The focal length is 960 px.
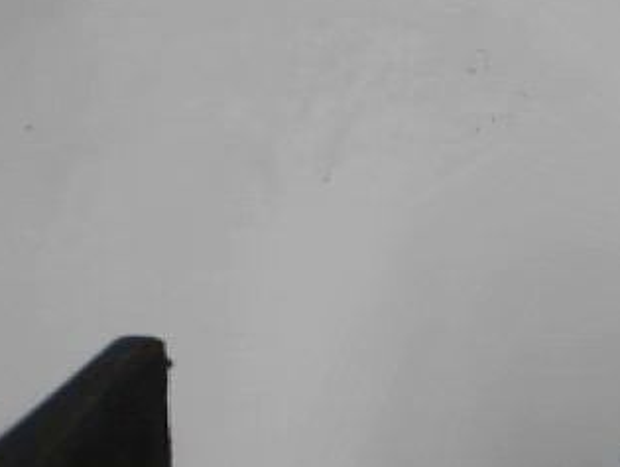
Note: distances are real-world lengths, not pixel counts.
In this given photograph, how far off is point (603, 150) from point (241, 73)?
0.17 metres

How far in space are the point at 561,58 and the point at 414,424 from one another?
20.1cm

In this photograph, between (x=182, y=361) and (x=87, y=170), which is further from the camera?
(x=87, y=170)

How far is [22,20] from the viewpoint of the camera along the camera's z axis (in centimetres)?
48.5

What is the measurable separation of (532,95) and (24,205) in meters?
0.23

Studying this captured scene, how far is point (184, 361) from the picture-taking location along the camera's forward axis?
37.4cm

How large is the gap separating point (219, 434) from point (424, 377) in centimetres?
7.7

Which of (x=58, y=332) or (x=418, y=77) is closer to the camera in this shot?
(x=58, y=332)

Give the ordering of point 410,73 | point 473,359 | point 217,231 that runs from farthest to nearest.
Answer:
1. point 410,73
2. point 217,231
3. point 473,359

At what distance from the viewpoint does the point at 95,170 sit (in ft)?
1.41

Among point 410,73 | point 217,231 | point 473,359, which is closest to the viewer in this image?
point 473,359

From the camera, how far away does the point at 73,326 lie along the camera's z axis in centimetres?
38.6

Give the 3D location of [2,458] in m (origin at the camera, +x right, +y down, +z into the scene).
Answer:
(-0.028, 0.020, 0.093)

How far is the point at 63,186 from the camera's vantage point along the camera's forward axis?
42.6cm

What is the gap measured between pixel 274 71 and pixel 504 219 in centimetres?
13.3

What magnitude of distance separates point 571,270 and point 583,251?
11 mm

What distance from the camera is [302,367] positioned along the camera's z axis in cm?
36.9

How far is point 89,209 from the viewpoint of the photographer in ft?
1.37

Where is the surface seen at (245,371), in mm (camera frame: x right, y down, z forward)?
(-24, 52, 370)

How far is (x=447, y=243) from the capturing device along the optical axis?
0.40 metres

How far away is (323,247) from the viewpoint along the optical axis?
40.0 centimetres

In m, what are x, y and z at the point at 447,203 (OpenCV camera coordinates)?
(0.059, -0.013, 0.408)
